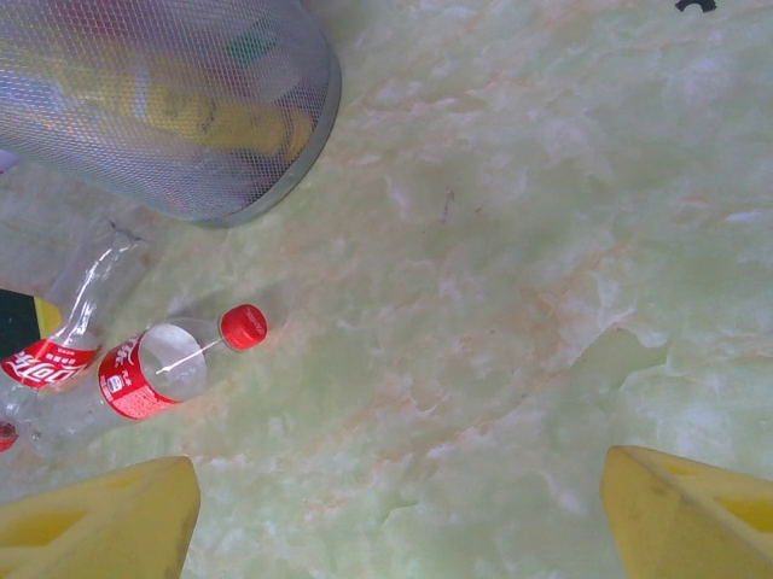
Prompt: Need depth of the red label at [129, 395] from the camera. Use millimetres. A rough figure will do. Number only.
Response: 333

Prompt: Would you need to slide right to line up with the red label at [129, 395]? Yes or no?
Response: no

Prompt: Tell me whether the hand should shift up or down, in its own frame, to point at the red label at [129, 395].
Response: down

